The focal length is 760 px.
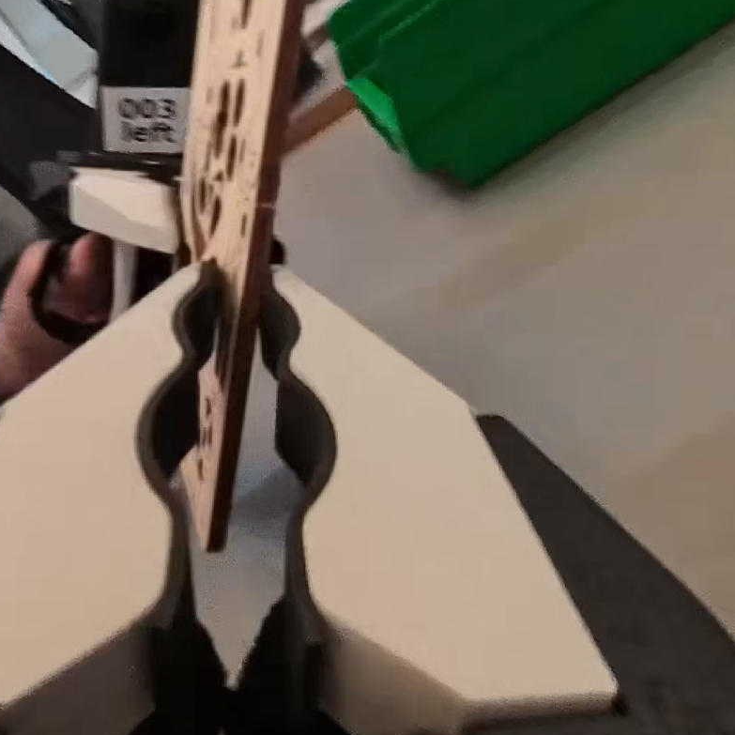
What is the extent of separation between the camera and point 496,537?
8.2 cm

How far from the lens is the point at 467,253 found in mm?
399

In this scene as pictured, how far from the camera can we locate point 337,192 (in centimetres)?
57.5

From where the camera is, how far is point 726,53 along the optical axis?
1.353 ft

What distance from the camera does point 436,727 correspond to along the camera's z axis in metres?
0.066

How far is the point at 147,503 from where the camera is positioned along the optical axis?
8.0 centimetres

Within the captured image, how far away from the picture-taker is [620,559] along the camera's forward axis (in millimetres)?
82

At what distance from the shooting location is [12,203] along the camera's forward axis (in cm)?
422.5
